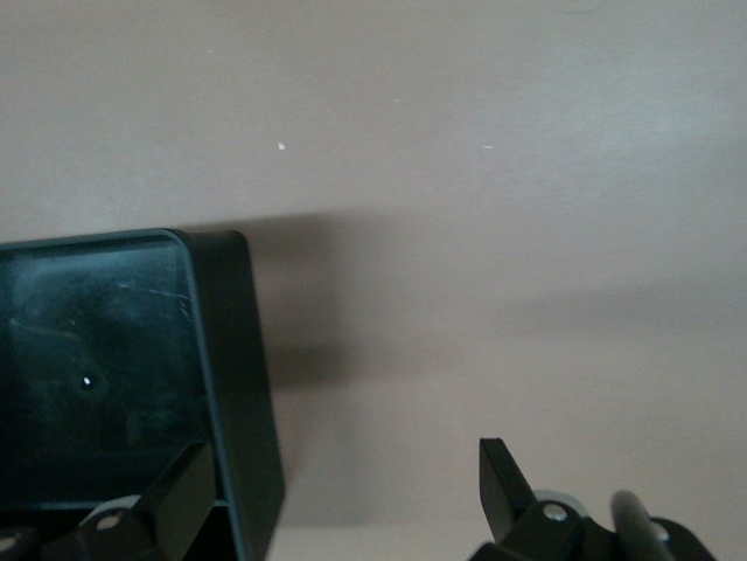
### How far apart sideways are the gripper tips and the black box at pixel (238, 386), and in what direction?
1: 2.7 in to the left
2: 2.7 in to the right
1

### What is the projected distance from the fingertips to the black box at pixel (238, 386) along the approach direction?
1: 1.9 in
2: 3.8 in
2

